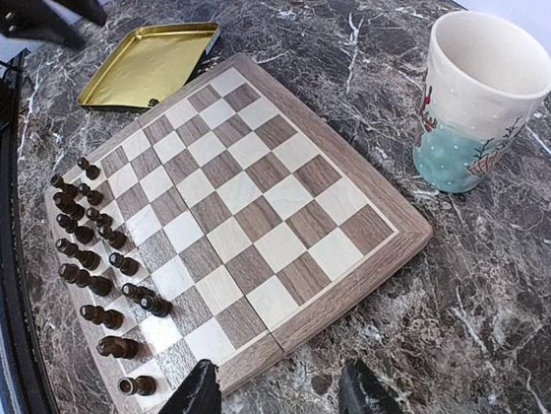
Measured along the approach axis, the fingertips are short of the board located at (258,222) by one hundred seventy-three millimetres.
From the fingertips, the distance to the coral mug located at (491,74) comes to two hundred sixty-five millimetres.
To be in line with the board, the fingertips should slide seventeen millimetres to the left.
